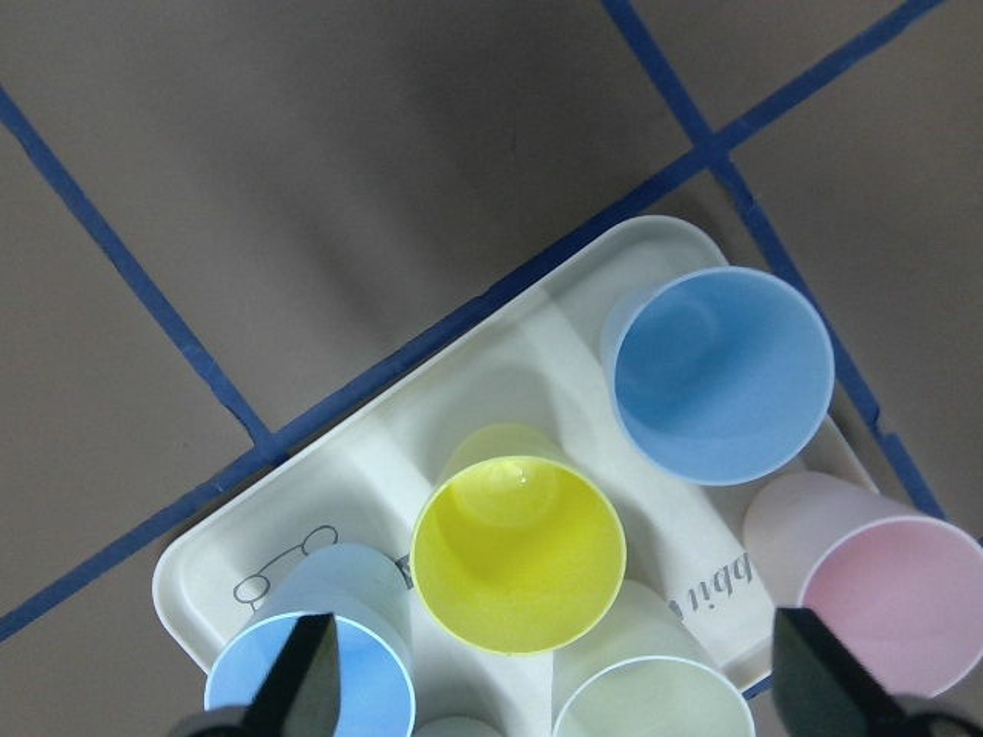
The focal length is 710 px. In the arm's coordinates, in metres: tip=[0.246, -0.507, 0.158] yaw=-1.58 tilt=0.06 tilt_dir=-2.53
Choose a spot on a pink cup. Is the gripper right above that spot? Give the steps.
Pink cup: pixel (874, 590)
Where the gripper would land: (512, 435)
Offset right in the image ≈ 0.152 m
Offset up in the image ≈ -0.062 m
Image right, in the arm's axes = (cos(yaw), sin(yaw)) = (cos(-1.58), sin(-1.58)) = (-0.009, -1.000)
Image up, in the arm's axes = (-sin(yaw), cos(yaw)) = (1.000, -0.009)
Move = offset right × image right + offset up × image up = 0.152 × (-0.009, -1.000) + (-0.062) × (1.000, -0.009) = (-0.063, -0.151) m
New position = tip + move = (0.246, -0.507) + (-0.063, -0.151) = (0.183, -0.658) m
Length of the move = √((-0.063)² + (-0.151)²) = 0.164 m
Lined up (within 0.02 m)? 0.164 ≥ 0.02, so no
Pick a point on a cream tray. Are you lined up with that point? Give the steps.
Cream tray: pixel (201, 570)
Where the gripper would land: (512, 435)
Offset right in the image ≈ -0.148 m
Offset up in the image ≈ -0.060 m
Image right, in the arm's axes = (cos(yaw), sin(yaw)) = (cos(-1.58), sin(-1.58)) = (-0.009, -1.000)
Image up, in the arm's axes = (-sin(yaw), cos(yaw)) = (1.000, -0.009)
Move = offset right × image right + offset up × image up = -0.148 × (-0.009, -1.000) + (-0.060) × (1.000, -0.009) = (-0.059, 0.149) m
New position = tip + move = (0.246, -0.507) + (-0.059, 0.149) = (0.187, -0.358) m
Length of the move = √((-0.059)² + 0.149²) = 0.160 m
Lined up (within 0.02 m)? 0.160 ≥ 0.02, so no
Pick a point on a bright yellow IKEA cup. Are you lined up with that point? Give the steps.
Bright yellow IKEA cup: pixel (518, 558)
Where the gripper would land: (512, 435)
Offset right in the image ≈ 0.000 m
Offset up in the image ≈ -0.047 m
Image right, in the arm's axes = (cos(yaw), sin(yaw)) = (cos(-1.58), sin(-1.58)) = (-0.009, -1.000)
Image up, in the arm's axes = (-sin(yaw), cos(yaw)) = (1.000, -0.009)
Move = offset right × image right + offset up × image up = 0.000 × (-0.009, -1.000) + (-0.047) × (1.000, -0.009) = (-0.047, 0.000) m
New position = tip + move = (0.246, -0.507) + (-0.047, 0.000) = (0.199, -0.507) m
Length of the move = √((-0.047)² + 0.000²) = 0.047 m
Lined up (within 0.02 m)? 0.047 ≥ 0.02, so no
